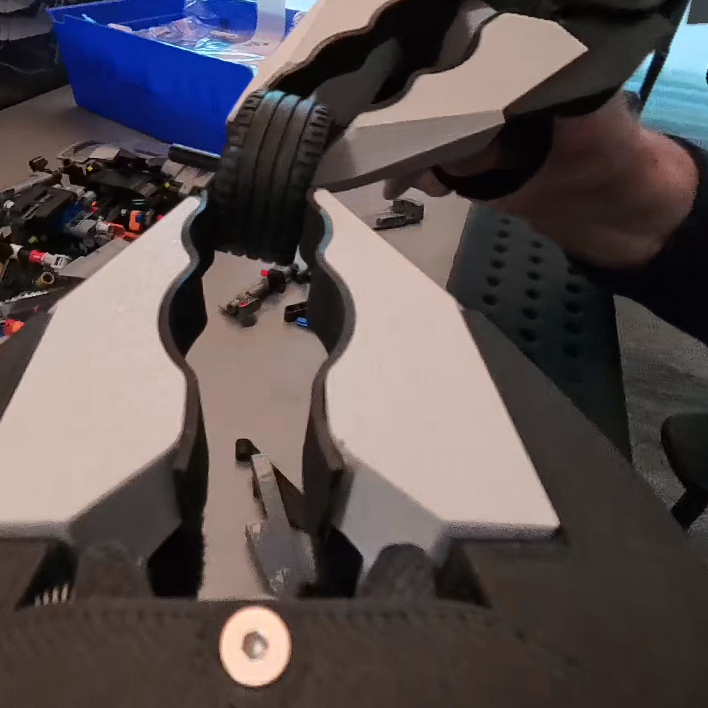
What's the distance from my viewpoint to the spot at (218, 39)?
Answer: 58.7 cm
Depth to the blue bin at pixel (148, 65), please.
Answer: 45.3 cm
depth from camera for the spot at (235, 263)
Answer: 38.2 cm
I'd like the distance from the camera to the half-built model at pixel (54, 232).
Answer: 30.0 cm
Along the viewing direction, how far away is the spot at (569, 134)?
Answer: 23.5 cm
